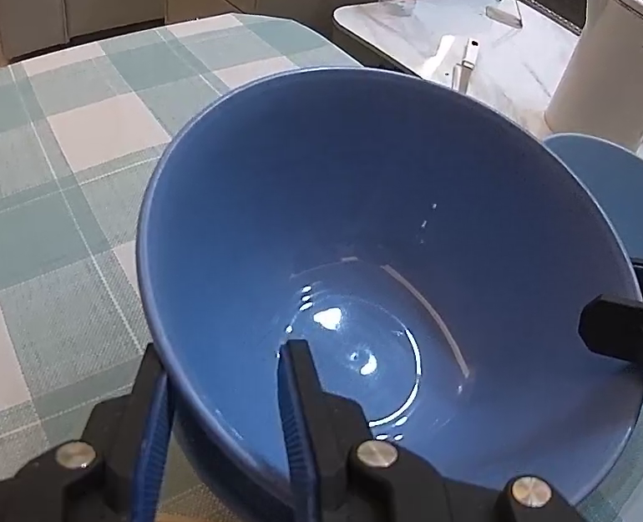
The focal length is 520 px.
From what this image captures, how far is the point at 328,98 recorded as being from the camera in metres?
0.188

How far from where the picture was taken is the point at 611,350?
0.482 ft

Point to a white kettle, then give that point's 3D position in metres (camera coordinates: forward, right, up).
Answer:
(627, 63), at (0.511, 0.386, 0.225)

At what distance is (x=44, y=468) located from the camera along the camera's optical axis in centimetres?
7.0

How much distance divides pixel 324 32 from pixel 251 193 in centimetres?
81.1

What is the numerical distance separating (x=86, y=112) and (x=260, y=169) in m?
0.252

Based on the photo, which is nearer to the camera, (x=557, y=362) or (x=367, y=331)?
(x=557, y=362)

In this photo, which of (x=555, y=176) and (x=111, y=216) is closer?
(x=555, y=176)

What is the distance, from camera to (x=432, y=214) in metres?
0.215

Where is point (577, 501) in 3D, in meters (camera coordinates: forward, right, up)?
(0.116, 0.072, -0.065)

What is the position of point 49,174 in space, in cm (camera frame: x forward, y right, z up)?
(30.8, -18.3, 5.7)

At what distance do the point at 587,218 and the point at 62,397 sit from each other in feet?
0.803

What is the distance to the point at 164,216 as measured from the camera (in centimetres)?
13.6

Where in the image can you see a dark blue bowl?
(368, 255)

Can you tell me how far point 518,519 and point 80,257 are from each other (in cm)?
26.8

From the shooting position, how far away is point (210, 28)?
471 mm

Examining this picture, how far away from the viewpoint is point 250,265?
0.183 metres

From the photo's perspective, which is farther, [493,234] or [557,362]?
[493,234]

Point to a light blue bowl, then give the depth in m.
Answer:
(635, 205), 0.304 m

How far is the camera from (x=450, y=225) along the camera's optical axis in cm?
21.4
